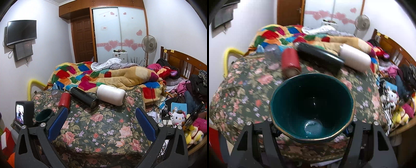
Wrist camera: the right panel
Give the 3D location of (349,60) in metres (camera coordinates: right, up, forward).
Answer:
(0.140, 0.085, 0.272)

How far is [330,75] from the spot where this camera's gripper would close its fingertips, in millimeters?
168

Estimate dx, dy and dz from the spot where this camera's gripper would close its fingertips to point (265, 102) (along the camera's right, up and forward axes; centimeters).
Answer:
(-13.2, -2.0, 5.9)

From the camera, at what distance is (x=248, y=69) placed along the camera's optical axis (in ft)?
0.91

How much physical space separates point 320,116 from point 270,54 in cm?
24.3

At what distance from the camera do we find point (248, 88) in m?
0.21

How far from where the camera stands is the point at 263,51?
1.532 feet

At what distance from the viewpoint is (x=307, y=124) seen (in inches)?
5.13

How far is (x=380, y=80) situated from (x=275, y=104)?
0.87 metres

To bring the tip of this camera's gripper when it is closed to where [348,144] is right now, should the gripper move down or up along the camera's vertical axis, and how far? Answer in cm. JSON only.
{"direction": "down", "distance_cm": 1.7}

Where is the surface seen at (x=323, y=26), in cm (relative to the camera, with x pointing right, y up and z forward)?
(13.6, 72.7, 83.3)

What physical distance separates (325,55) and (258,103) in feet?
0.84

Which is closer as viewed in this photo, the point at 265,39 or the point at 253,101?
the point at 253,101

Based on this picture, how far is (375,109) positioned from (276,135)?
0.950 feet

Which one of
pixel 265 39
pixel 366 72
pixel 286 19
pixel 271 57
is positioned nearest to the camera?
pixel 271 57

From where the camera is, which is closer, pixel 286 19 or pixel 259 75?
pixel 259 75

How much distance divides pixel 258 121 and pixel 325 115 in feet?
0.56

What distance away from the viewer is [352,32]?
1681mm

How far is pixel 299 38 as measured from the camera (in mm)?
607

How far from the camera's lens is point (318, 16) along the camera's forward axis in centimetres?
145.2

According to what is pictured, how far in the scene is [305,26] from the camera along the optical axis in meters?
0.87

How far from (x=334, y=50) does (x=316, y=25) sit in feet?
5.31

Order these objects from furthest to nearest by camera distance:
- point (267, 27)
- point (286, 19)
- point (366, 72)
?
point (286, 19) > point (267, 27) > point (366, 72)

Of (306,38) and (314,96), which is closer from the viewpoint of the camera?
(314,96)

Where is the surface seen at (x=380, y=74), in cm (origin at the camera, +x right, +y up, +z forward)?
(78.0, 10.4, 67.1)

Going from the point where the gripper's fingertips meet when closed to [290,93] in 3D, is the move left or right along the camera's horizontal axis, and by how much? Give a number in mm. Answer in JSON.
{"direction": "left", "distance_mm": 29}

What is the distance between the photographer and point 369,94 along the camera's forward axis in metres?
0.24
